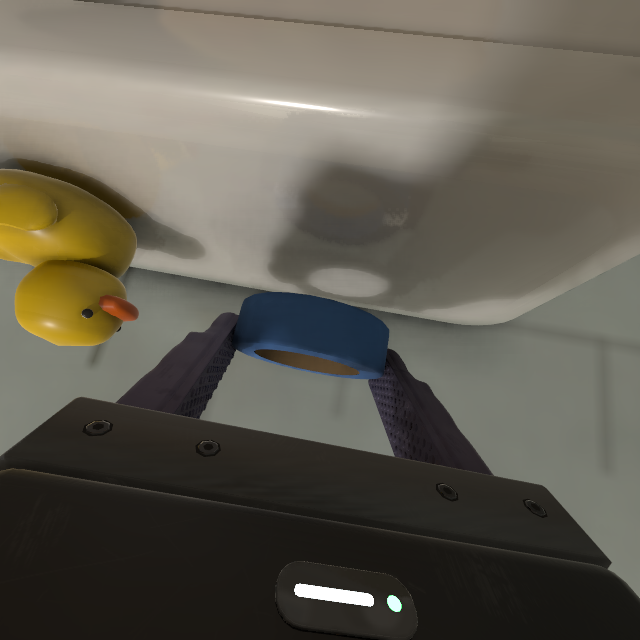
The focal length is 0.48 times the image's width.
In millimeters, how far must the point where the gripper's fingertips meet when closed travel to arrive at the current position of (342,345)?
53

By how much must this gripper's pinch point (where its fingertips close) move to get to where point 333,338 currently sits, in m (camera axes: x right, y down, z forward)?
(0.013, -0.010, -0.050)

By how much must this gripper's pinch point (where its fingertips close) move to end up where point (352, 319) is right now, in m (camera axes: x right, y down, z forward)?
(0.021, -0.018, -0.046)

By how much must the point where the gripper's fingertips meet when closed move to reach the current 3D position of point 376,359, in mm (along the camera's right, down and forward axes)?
(33, 0, -38)

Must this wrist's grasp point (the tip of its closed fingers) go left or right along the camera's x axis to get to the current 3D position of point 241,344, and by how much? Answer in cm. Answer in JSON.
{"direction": "left", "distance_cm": 3.0}

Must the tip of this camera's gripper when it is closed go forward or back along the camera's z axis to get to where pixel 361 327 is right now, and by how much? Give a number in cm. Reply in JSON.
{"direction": "back", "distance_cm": 4.3}

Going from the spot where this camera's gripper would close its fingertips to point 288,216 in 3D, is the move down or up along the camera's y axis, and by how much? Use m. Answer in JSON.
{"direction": "up", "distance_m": 0.064}

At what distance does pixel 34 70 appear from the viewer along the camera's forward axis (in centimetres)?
10.2

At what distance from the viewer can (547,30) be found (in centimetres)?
10.0

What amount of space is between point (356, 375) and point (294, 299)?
2.47 inches

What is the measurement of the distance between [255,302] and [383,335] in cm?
6.2

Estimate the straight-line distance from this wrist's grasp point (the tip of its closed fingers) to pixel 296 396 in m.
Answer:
0.080

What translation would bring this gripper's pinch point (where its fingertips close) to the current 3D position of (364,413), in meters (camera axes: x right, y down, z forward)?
(0.041, 0.054, 0.062)

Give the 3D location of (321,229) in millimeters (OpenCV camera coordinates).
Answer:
(1, -42, 151)

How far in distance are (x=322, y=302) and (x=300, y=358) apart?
0.226ft

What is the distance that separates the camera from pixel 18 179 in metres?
0.134

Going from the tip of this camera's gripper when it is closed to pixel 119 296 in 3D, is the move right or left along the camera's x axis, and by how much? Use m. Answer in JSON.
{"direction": "left", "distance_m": 0.090}

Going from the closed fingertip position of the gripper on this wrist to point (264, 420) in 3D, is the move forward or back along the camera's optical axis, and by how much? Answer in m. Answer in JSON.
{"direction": "forward", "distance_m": 0.063}

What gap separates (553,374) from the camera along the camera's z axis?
0.249m

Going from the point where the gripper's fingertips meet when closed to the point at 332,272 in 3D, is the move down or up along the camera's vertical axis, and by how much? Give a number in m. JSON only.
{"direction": "up", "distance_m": 0.046}
